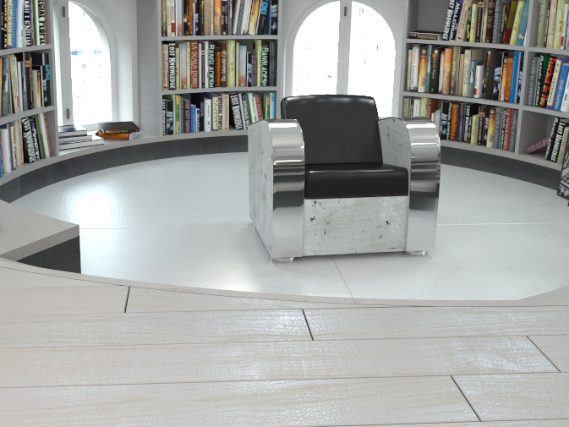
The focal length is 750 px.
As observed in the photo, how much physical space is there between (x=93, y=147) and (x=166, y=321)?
389 cm

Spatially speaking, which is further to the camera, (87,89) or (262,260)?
(87,89)

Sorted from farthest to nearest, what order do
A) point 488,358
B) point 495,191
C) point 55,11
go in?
point 55,11 > point 495,191 > point 488,358

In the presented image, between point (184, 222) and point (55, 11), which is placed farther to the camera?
point (55, 11)

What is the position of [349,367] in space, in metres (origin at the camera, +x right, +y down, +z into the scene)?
(0.11, 0.25, 1.28)

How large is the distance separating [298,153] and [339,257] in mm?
585

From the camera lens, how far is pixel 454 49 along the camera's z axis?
5357mm

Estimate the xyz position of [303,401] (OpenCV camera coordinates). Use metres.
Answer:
(0.03, 0.29, 1.17)

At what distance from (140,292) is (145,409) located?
1.42ft

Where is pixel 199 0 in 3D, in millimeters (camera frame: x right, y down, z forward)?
(-617, -1558, 5365)

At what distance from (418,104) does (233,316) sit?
4.44m

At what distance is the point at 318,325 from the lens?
1422 mm

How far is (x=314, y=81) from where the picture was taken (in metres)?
30.4

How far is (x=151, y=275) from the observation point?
11.2 feet

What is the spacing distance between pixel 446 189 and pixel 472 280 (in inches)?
60.4

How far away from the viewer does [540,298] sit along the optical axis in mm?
2883

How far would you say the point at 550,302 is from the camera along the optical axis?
1557 mm

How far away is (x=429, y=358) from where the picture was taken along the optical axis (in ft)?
4.31

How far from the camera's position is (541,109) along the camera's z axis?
196 inches

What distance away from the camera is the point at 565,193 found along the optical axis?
4800 millimetres

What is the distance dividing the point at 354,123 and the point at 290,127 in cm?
60

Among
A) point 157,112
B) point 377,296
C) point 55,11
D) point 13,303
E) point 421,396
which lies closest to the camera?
point 421,396

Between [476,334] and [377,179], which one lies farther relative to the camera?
[377,179]
